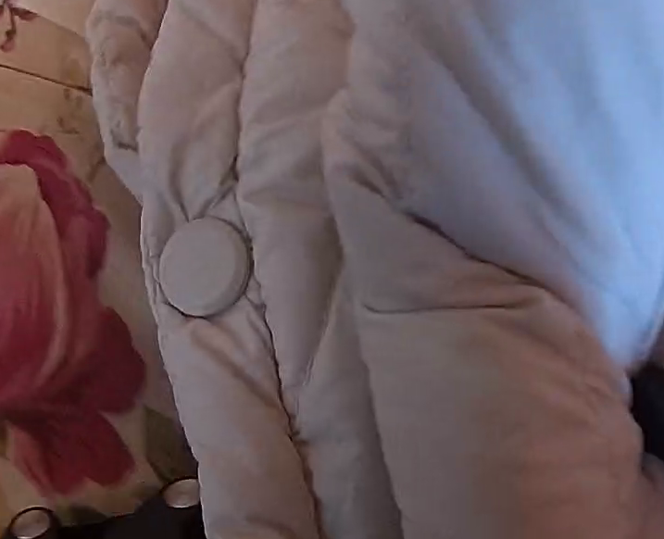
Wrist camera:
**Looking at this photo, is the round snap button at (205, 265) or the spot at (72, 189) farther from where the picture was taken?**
the spot at (72, 189)

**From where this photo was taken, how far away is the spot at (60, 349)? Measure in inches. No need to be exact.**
4in

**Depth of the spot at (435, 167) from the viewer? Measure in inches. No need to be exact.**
3in

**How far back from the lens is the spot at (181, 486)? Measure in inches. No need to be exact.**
3in

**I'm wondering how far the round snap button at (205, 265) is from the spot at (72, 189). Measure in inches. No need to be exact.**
2in

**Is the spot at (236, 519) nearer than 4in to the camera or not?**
yes

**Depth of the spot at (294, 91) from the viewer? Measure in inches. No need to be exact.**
3in

